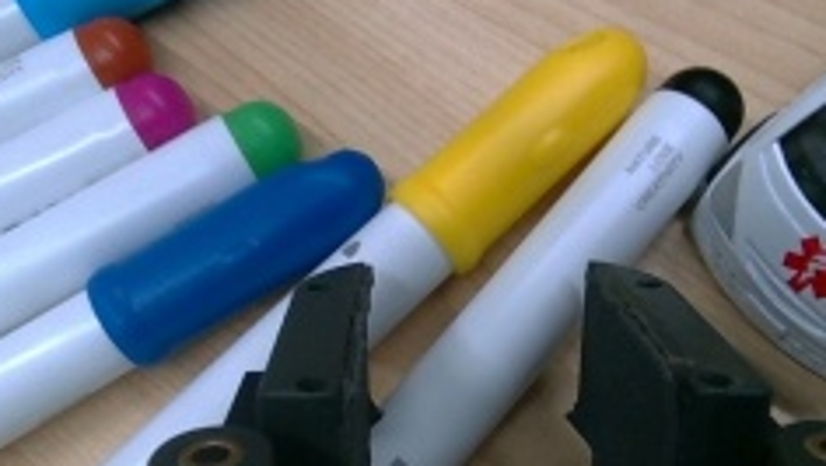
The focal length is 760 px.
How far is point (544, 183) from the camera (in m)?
0.12
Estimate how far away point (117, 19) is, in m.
0.13
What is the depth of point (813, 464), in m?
0.06
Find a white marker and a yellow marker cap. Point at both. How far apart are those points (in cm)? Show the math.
White marker: pixel (470, 376), depth ≈ 10.8 cm
Yellow marker cap: pixel (558, 110), depth ≈ 11.7 cm
Offset across the image ≈ 4.2 cm
Depth offset = 11.7 − 10.8 = 0.9 cm
Distance = √(offset across the image² + depth offset²) = √(4.2² + 0.9²) = 4.3 cm
